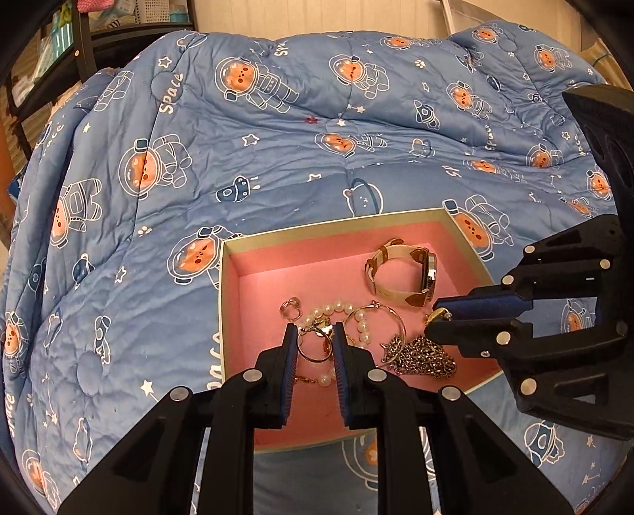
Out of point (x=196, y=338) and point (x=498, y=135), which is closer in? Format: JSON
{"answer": "point (x=196, y=338)"}
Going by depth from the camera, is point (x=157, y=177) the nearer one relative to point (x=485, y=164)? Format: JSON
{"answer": true}
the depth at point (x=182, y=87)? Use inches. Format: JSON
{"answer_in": 9}
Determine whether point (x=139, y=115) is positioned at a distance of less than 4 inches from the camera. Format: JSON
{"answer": false}
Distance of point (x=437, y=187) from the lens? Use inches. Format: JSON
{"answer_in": 10}
